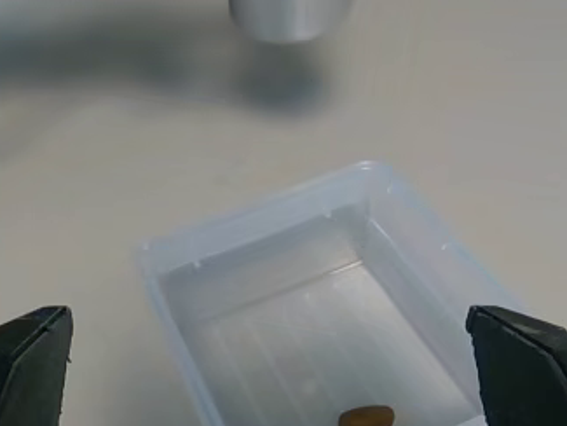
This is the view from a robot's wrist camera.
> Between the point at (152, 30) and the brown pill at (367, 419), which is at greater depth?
the point at (152, 30)
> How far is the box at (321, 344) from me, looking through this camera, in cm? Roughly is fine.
28 centimetres
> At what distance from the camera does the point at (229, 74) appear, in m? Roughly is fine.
0.43 metres
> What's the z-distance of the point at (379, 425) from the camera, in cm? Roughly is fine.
24 centimetres
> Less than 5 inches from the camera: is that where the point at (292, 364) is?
nope
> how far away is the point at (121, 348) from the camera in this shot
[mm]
274 millimetres
